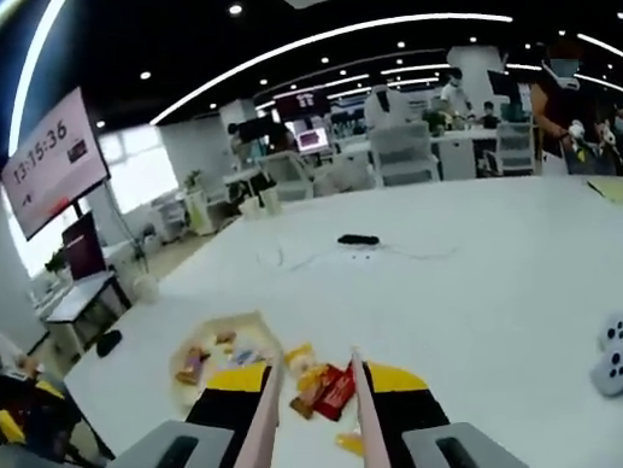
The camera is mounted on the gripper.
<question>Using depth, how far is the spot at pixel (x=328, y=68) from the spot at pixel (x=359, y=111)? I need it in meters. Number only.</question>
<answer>1.310</answer>
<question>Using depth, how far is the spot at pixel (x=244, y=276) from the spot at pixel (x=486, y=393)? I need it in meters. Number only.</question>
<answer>0.607</answer>
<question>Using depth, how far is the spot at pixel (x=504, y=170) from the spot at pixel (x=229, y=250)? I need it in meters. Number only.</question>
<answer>2.635</answer>
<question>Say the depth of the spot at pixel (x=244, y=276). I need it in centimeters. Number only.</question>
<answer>66.6</answer>
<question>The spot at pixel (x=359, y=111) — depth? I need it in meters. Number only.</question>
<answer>5.264</answer>
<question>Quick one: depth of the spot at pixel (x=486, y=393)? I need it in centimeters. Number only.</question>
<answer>20.6</answer>
